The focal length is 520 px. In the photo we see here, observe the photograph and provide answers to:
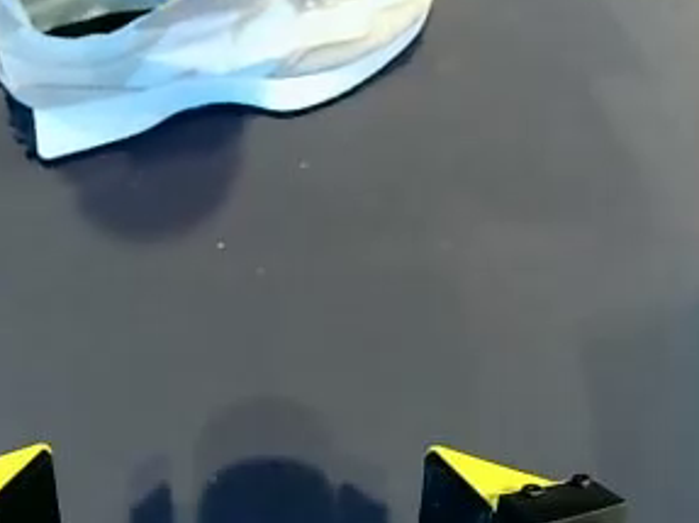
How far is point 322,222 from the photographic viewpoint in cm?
28.6

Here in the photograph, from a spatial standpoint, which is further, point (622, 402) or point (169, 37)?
point (622, 402)

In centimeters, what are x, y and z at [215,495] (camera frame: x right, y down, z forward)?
(-6.2, 11.6, 22.9)

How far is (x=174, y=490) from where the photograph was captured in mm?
226

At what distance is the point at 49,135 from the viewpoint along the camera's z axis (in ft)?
0.876

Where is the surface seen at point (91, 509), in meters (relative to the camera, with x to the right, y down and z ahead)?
(-0.126, 0.129, 0.214)

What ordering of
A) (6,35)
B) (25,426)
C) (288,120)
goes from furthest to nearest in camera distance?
(288,120), (25,426), (6,35)

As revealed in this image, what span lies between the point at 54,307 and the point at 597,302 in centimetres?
32.2

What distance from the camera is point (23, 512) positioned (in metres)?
0.079

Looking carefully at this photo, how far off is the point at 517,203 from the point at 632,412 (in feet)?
0.491

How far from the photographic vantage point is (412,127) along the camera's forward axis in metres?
0.317

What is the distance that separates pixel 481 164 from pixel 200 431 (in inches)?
9.00

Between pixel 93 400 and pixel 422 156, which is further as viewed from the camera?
pixel 422 156

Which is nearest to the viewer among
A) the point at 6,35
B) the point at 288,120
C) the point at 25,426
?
the point at 6,35

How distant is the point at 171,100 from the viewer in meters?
0.280

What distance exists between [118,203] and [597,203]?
1.011 feet

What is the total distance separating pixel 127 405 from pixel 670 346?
1.107 feet

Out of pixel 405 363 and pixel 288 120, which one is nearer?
pixel 405 363

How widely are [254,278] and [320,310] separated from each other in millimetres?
39

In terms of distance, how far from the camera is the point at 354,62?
0.287 meters

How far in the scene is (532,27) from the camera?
37.3cm

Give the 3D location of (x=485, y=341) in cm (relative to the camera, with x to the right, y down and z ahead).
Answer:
(7.7, 4.3, 27.6)

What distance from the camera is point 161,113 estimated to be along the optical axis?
0.938 ft
